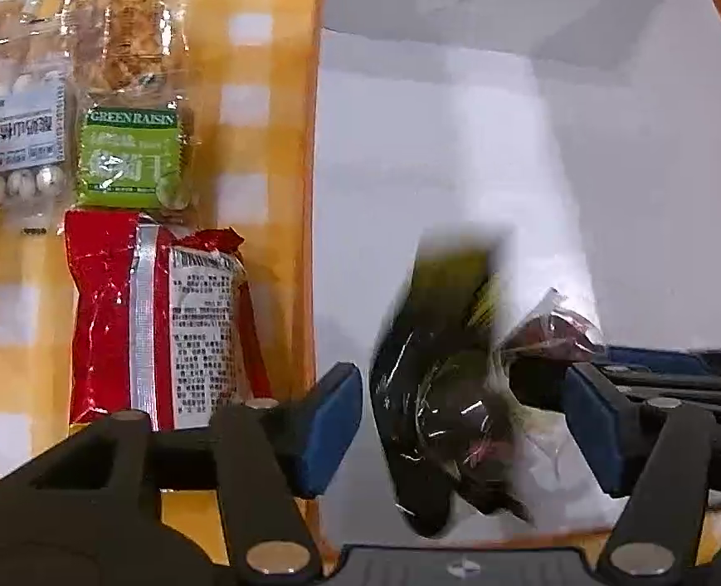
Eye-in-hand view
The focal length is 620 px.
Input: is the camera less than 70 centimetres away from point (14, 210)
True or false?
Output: True.
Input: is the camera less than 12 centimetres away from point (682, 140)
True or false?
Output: False.
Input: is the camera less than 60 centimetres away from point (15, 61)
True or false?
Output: True.
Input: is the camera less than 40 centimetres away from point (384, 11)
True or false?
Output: True.
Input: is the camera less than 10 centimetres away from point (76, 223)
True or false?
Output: False.
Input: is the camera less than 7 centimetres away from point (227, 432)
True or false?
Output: False.
